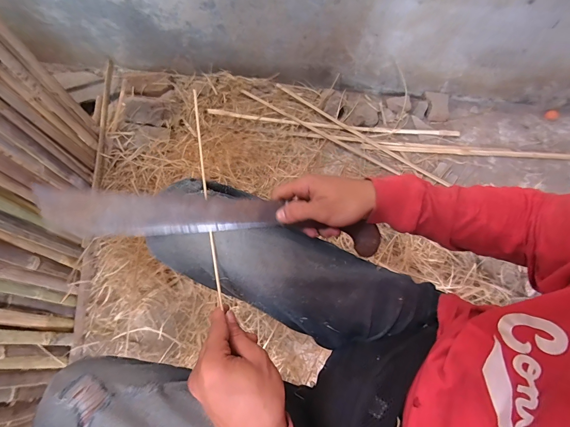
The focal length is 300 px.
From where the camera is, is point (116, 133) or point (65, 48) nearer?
point (116, 133)

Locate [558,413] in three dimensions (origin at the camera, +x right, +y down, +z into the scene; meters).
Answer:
(0.231, 0.169, 0.253)

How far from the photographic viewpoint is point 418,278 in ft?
2.63

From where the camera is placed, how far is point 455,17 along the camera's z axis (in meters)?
0.87

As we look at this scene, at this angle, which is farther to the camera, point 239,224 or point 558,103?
point 558,103

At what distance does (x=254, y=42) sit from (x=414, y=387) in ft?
3.58

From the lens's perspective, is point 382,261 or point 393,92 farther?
point 393,92

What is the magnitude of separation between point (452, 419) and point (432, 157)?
853 millimetres

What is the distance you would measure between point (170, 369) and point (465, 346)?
382 millimetres

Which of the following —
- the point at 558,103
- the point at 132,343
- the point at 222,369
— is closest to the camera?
the point at 222,369

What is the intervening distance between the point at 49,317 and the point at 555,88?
1631 mm

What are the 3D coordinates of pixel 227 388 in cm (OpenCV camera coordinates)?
(-5.2, 15.8, 27.1)

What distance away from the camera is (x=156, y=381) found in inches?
14.61

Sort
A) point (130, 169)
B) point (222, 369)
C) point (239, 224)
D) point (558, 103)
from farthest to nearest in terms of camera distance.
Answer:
point (558, 103) > point (130, 169) > point (239, 224) > point (222, 369)

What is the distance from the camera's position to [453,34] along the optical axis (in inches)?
36.18

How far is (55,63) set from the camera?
1.28 metres

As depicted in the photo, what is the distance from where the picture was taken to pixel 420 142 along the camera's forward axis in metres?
1.03

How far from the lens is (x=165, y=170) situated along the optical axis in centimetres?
92.3

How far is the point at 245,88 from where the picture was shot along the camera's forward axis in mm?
1127

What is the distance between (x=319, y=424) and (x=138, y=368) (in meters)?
0.25

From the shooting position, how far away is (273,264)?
0.37m

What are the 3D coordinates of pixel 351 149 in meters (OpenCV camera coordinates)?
(0.228, -0.218, 1.023)

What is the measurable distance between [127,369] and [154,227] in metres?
0.19
